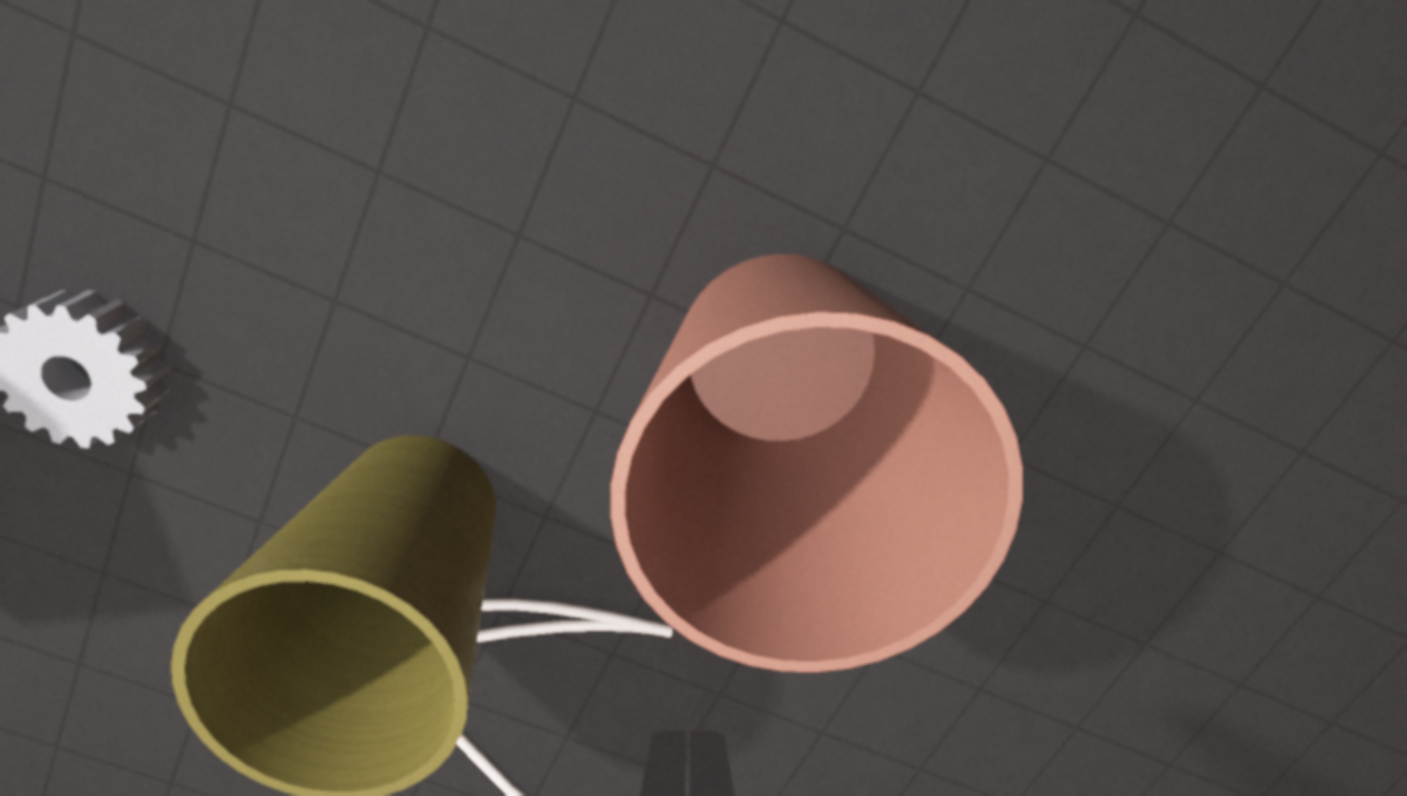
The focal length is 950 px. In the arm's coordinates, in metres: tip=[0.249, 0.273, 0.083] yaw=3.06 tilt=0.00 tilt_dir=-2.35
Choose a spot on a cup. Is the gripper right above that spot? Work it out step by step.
Cup: at (812, 475)
Where the gripper would land: (691, 388)
Gap right in the image: about 0.037 m
Gap up in the image: about -0.021 m
Image right, in the arm's axes = (cos(yaw), sin(yaw)) = (cos(3.06), sin(3.06)) = (-0.997, 0.082)
Image up, in the arm's axes = (-sin(yaw), cos(yaw)) = (-0.082, -0.997)
Move = gap right * image right + gap up * image up = 0.037 * (-0.997, 0.082) + (-0.021) * (-0.082, -0.997) = (-0.035, 0.024) m
Target = tip + move = (0.249, 0.273) + (-0.035, 0.024) = (0.214, 0.297) m
Distance to move = sqrt((-0.035)^2 + 0.024^2) = 0.042 m
Lined up (within 0.02 m)? 0.042 >= 0.02, so no
